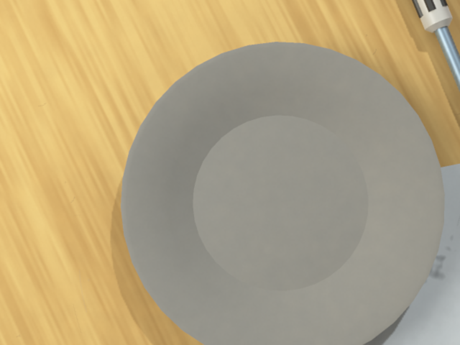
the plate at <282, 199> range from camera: 16.1 inches
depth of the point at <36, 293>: 16.2 inches
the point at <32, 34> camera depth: 16.7 inches
